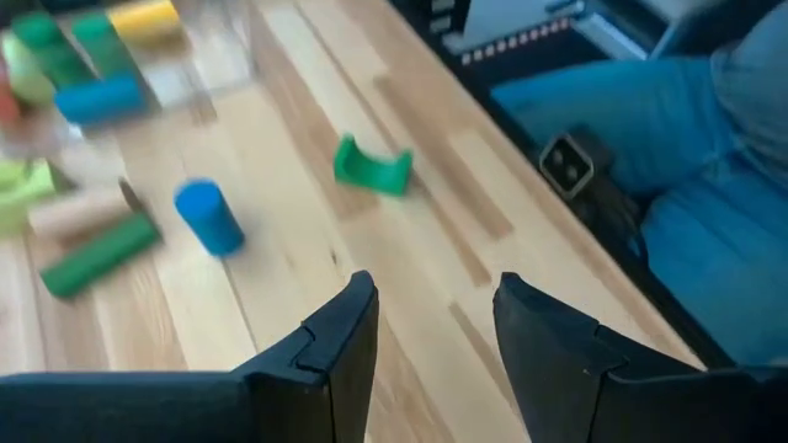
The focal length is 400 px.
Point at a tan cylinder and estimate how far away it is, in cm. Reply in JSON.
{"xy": [78, 213], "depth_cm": 28.7}
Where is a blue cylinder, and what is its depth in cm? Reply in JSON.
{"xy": [203, 209], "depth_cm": 25.3}
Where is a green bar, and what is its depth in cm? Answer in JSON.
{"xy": [100, 256], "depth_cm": 28.3}
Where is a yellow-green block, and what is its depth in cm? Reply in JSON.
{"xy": [28, 182], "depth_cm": 29.1}
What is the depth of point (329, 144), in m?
0.36
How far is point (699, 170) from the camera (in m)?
0.60
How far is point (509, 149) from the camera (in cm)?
37.2
